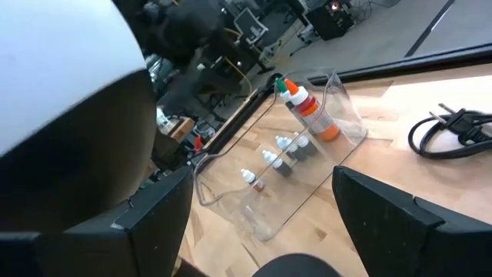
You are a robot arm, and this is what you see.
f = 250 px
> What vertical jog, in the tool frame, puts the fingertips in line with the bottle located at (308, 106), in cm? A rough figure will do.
3 cm down
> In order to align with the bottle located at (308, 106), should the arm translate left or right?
right
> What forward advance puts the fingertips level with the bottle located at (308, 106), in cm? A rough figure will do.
about 28 cm
